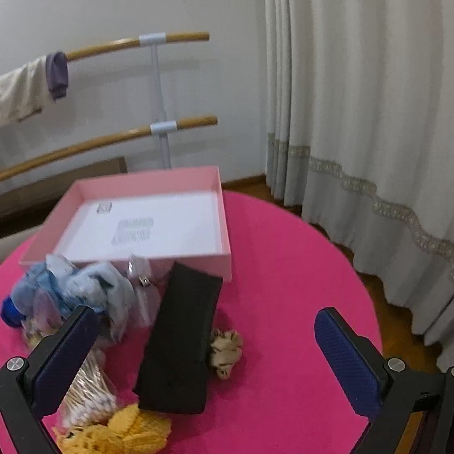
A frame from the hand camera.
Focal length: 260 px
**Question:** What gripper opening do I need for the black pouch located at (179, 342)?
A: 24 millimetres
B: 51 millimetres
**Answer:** B

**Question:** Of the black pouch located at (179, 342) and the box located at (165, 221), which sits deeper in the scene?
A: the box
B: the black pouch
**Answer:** A

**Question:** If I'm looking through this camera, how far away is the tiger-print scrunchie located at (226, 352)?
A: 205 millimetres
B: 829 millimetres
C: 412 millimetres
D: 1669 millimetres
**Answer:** A

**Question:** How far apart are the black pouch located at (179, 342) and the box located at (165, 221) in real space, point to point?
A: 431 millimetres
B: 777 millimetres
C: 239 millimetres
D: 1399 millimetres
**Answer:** C

